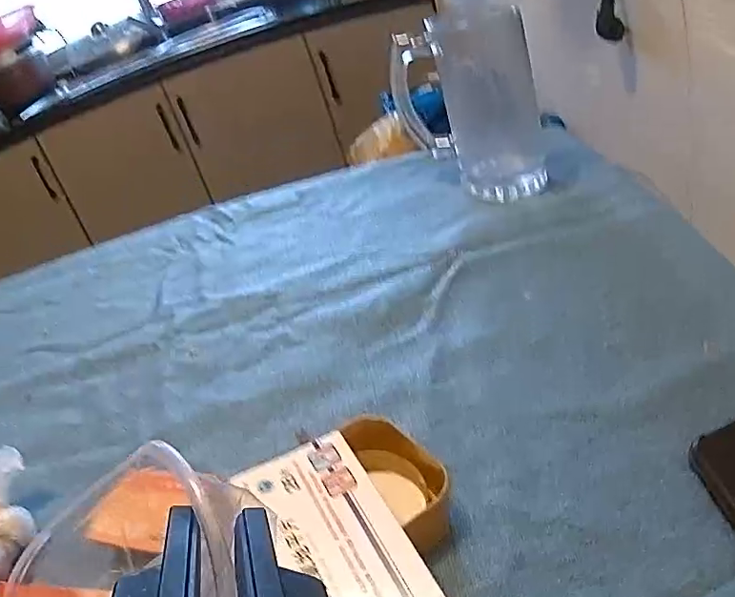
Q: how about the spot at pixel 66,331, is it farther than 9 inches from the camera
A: Yep
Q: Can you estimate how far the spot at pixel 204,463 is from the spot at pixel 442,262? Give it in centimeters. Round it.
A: They're about 22 centimeters apart.
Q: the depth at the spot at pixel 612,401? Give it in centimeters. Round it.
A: It's about 28 centimeters away.
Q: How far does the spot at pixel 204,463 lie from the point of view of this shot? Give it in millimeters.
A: That's 299 millimeters.
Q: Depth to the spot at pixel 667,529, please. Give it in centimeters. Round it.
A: It's about 22 centimeters away.
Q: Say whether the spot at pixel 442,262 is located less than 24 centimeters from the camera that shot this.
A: Nope
